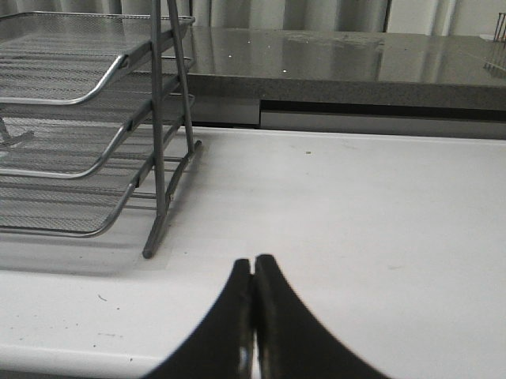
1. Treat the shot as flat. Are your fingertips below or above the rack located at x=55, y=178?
Below.
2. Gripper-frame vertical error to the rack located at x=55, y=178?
Down by 4.0 cm.
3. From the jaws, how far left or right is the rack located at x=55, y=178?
Left by 16.3 cm.
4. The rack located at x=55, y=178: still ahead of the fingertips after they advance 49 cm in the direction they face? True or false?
False.
